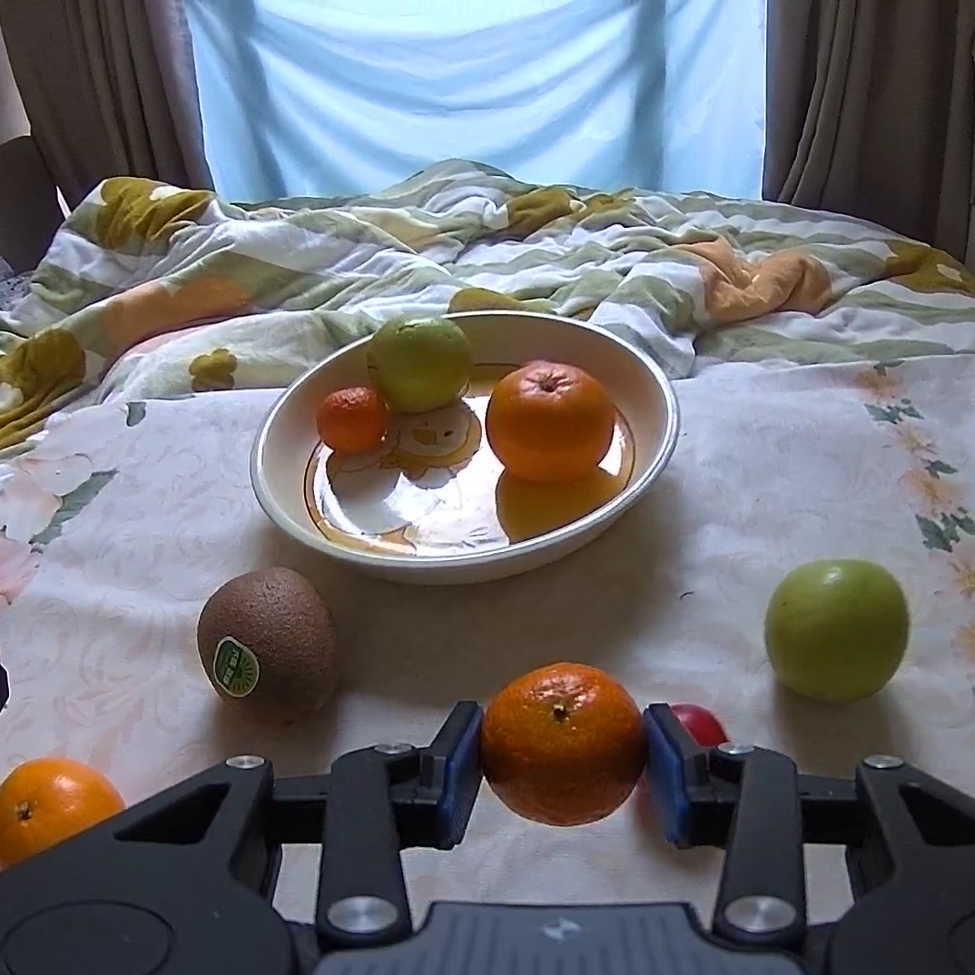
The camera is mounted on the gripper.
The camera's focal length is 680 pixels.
Q: Suppose the image were accidentally flipped horizontally. Would the kiwi then show up to the right or left of the small mandarin at (564, 743)?
A: Right
Q: If the small tangerine at (352, 418) were pulled directly toward the small mandarin at (564, 743), would it move to the left or right in the image?
A: Right
Q: To get the kiwi out of the picture by the shortest sideways route, do I slide it right or left?
A: Left
Q: Scanning the photo bottom row first and moving up, which gets encountered later, the small mandarin at (564, 743) or the small tangerine at (352, 418)?
A: The small tangerine
Q: If the picture were flipped upside down, would the green apple be above the small mandarin at (564, 743)?
A: No
